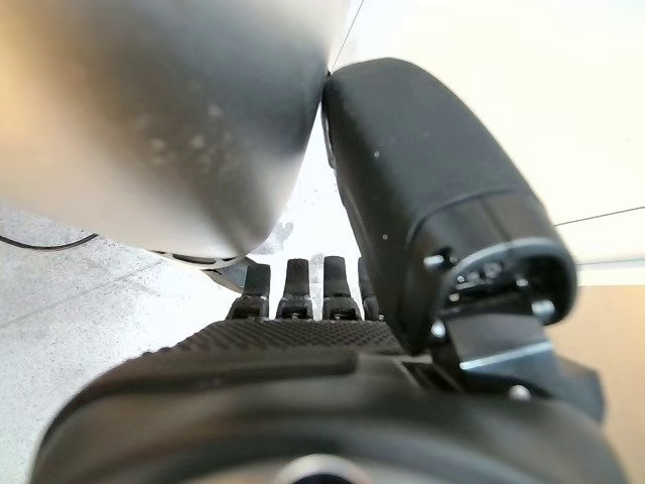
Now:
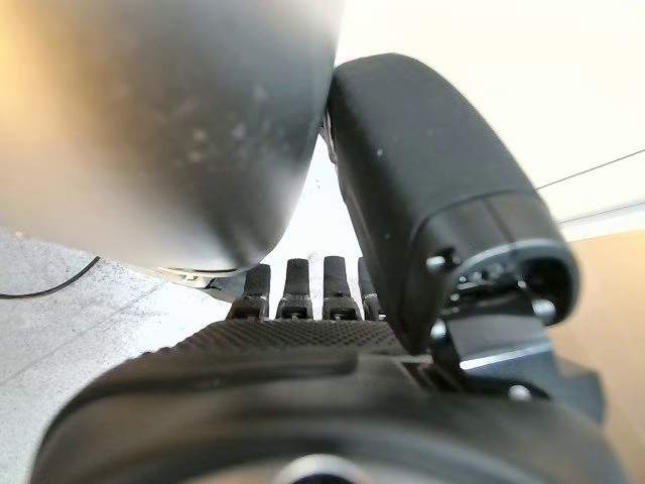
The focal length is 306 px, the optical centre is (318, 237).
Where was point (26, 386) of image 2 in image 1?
[25, 332]
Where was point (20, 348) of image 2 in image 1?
[26, 295]
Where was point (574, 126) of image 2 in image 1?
[597, 165]
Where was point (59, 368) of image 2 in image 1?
[58, 321]
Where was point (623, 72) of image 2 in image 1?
out of view
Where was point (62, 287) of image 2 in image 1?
[75, 245]
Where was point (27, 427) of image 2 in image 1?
[19, 371]
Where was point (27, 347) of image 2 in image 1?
[33, 295]
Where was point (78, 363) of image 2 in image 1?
[76, 319]
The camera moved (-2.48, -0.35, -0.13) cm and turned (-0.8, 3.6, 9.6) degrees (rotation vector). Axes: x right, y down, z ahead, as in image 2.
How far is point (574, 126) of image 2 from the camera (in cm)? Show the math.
Same point in image 1: (597, 165)
Lens distortion: small
Corrected for the turn = (597, 165) rotated by (0.8, -3.6, -9.6) degrees = (550, 122)
Disparity in x = 550 - 574 = -24 px
Pixels from centre = 550 - 318 = 232 px
Depth = (focal length × move right - pixels from centre × move ahead) / disparity = (306 × (-2.48) - 232 × (-0.13)) / (-24) = (-758.88 - (-30.16)) / (-24) = -728.72 / (-24) = 30.4 cm
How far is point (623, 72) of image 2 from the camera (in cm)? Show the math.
Same point in image 1: out of view, so can't triangulate
Estimated depth ≈ 25.4 cm
